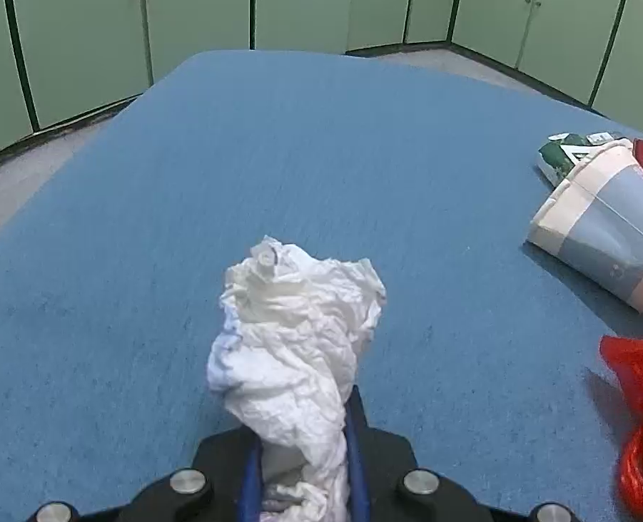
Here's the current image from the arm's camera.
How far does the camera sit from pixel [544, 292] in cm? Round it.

19 cm

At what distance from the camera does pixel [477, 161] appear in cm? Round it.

28 cm

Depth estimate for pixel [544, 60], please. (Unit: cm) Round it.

197 cm

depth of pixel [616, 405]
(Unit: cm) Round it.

15 cm

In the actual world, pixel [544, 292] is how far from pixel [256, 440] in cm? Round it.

16 cm

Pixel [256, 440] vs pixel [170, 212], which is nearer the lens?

pixel [256, 440]

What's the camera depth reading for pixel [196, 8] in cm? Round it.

135 cm

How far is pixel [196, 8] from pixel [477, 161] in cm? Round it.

148 cm

